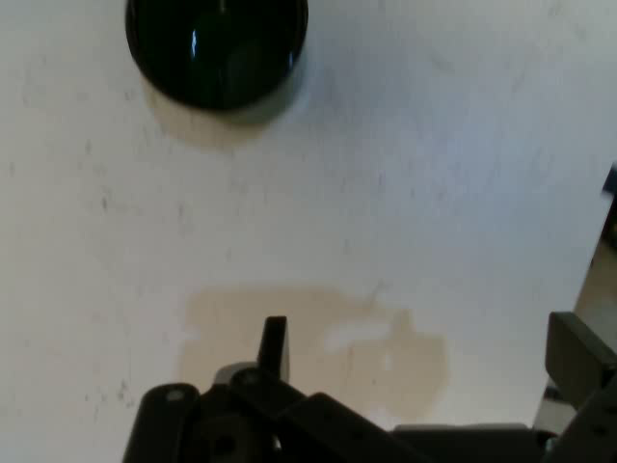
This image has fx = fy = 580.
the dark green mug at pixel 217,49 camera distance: 14 inches
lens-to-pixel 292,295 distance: 15 inches
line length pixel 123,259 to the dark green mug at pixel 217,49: 6 inches
